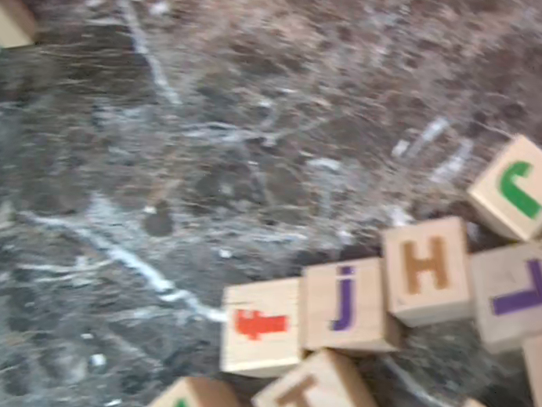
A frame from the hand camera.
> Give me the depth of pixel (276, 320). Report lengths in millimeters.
200 millimeters
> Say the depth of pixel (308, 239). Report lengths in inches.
9.4 inches
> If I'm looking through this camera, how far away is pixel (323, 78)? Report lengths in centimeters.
26.6 centimeters
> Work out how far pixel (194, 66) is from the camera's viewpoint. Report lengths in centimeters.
30.2 centimeters
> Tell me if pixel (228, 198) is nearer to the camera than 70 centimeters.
yes
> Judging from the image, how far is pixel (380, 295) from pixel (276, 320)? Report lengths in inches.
1.5 inches
